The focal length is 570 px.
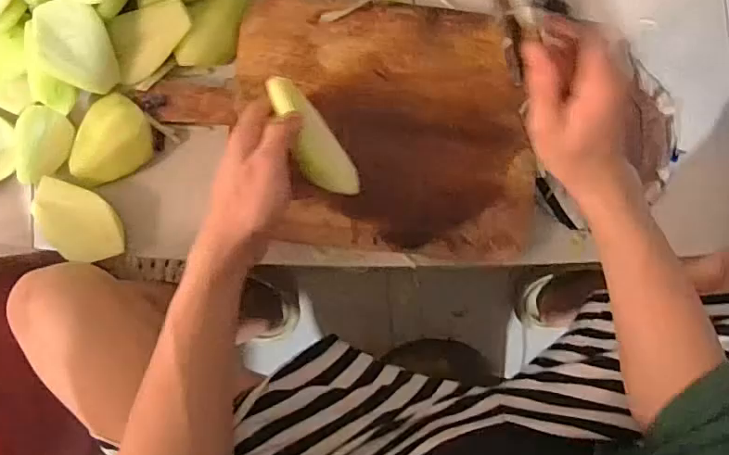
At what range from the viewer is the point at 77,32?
446mm

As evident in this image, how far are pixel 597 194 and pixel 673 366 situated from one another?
0.150 metres

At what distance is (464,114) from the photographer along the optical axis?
511mm

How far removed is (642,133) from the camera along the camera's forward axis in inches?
21.68

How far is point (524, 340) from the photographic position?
911 mm

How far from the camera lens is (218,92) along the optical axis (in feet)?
1.676

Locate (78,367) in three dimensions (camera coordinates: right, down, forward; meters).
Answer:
(-0.211, 0.112, 0.382)

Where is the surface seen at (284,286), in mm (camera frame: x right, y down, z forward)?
(-123, 93, 880)

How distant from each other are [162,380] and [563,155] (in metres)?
0.307

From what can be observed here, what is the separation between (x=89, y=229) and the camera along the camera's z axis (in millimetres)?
502

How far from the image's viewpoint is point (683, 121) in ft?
1.842

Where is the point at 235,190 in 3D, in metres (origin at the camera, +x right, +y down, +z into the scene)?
(-0.088, -0.024, 0.383)

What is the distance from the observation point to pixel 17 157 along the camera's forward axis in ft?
1.623

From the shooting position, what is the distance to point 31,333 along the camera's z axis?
1.265 ft

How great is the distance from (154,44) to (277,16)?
12.3cm
